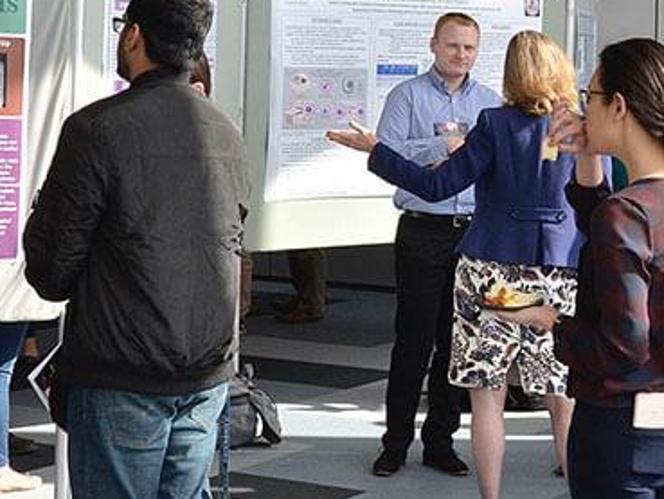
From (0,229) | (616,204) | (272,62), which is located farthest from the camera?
(272,62)

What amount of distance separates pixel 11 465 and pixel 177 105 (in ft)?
11.4

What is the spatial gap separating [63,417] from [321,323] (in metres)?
7.10

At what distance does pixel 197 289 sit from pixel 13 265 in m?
2.09

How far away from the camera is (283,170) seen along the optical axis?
24.9 ft

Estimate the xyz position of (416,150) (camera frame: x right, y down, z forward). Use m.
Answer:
(0.31, -0.36, 6.70)

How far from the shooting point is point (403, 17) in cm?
801

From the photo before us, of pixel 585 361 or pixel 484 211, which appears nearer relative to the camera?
pixel 585 361

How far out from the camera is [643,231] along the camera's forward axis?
349cm

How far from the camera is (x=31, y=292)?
563 cm

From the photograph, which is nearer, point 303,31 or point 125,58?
point 125,58

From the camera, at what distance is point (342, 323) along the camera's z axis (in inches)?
425

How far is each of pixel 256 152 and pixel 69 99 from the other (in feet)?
6.07

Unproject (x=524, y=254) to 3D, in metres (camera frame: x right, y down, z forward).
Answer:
(0.58, 0.02, 5.52)

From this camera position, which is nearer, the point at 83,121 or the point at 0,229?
the point at 83,121

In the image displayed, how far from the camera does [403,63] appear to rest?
315 inches

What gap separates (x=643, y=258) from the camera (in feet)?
11.4

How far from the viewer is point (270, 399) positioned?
26.2 feet

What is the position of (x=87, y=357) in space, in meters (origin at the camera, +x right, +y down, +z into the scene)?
(-0.48, 0.21, 3.58)

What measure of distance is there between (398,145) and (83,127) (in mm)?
3242

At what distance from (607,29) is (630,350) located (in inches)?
321

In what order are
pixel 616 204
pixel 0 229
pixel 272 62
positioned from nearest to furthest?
1. pixel 616 204
2. pixel 0 229
3. pixel 272 62

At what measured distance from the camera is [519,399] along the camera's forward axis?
8.16 metres
